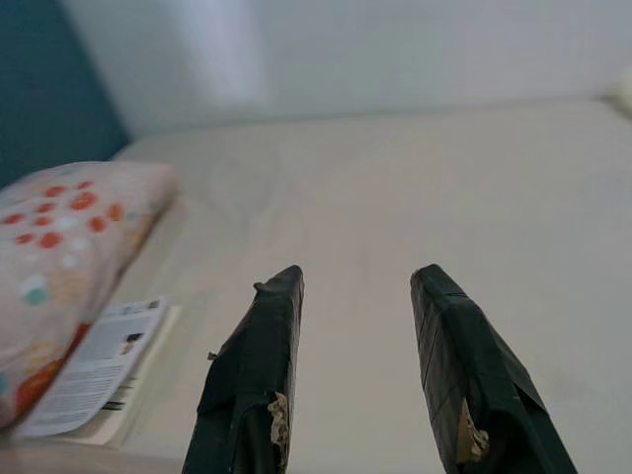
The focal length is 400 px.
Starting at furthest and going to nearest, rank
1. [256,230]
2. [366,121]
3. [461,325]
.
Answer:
[366,121] → [256,230] → [461,325]

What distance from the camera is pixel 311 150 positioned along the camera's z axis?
0.858 m

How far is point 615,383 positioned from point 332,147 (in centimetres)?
62.9

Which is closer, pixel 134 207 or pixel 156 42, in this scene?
pixel 134 207

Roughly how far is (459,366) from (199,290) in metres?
0.538

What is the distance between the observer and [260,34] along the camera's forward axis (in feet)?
2.980

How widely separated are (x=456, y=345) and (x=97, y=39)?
1.187 m

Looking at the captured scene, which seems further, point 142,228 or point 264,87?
point 264,87

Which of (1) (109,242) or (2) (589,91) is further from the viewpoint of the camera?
(2) (589,91)

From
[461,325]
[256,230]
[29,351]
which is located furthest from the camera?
[256,230]

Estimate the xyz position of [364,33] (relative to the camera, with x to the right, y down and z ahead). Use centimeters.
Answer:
(10.8, -43.0, 86.7)

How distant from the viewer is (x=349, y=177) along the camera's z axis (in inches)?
30.20

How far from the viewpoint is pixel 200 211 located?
75.0 cm

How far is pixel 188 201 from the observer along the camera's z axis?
790 millimetres

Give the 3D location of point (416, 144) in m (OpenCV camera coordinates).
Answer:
(0.206, -0.175, 0.814)

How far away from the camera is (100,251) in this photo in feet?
1.993

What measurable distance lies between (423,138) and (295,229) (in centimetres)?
35.8

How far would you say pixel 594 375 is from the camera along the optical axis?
15.12 inches

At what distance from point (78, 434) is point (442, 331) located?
1.608 feet

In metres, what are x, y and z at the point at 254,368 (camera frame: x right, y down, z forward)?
(-0.010, 0.023, 0.066)

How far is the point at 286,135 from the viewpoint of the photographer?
93.6 cm

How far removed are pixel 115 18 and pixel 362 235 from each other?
2.700 ft

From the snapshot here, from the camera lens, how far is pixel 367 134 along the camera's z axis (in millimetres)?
874
